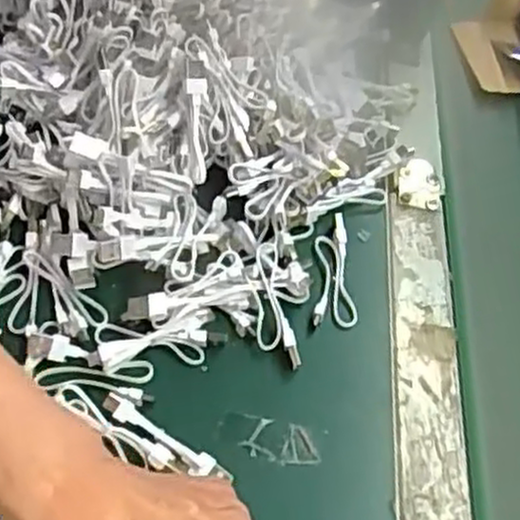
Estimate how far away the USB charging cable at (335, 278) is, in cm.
48.5
